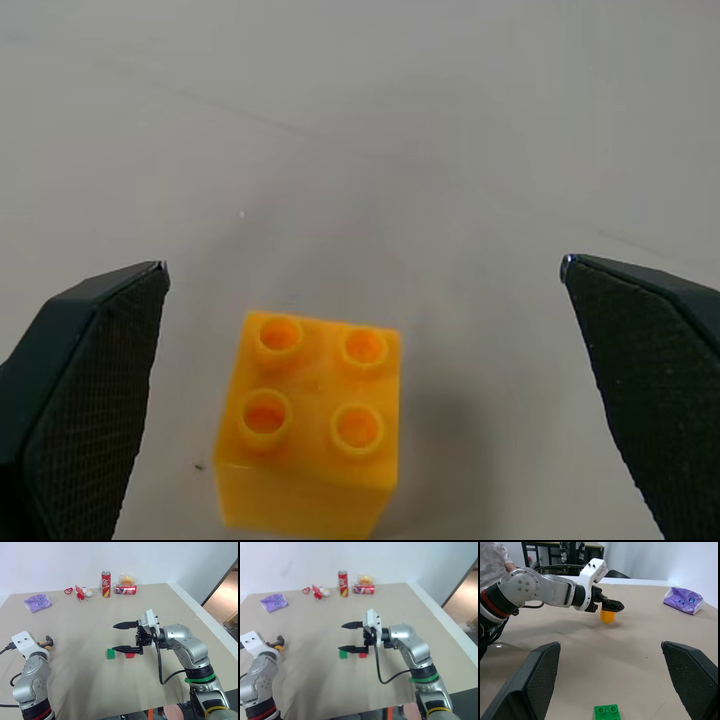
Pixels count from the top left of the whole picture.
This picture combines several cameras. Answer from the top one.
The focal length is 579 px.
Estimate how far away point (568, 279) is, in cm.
10.1
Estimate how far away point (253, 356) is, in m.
0.12
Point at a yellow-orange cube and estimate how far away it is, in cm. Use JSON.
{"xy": [310, 422], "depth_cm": 10.9}
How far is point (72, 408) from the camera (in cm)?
6.4
